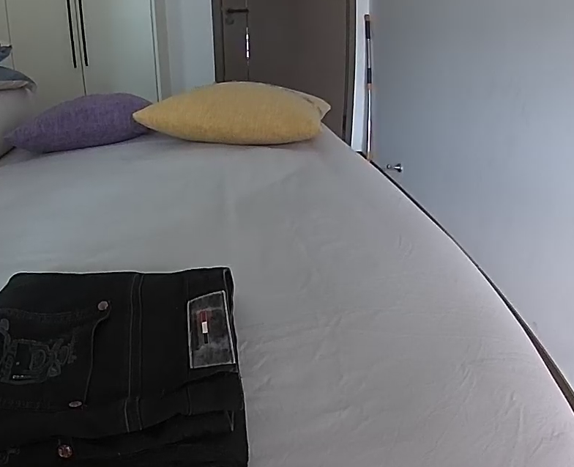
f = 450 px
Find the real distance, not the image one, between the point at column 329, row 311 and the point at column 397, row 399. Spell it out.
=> thirteen centimetres
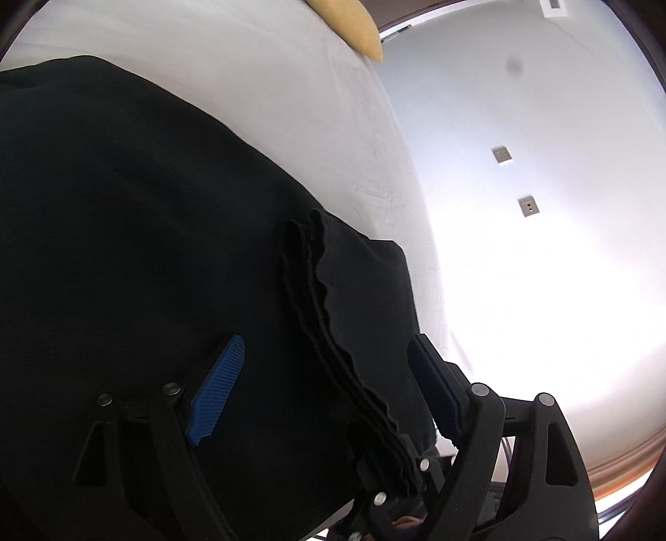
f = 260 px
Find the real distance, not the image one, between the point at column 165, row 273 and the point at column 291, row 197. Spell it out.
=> ten centimetres
